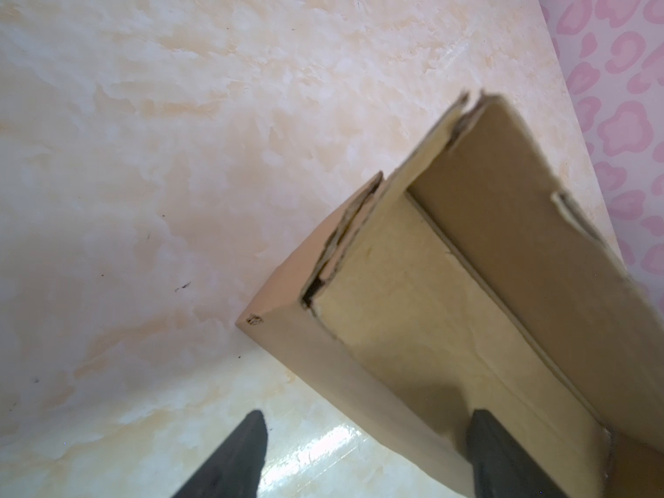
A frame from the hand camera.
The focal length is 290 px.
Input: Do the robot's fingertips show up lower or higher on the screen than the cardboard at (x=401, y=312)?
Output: lower
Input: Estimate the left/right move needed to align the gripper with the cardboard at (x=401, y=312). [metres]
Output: 0.012 m right
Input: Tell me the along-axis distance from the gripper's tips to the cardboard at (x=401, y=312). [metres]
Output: 0.014 m
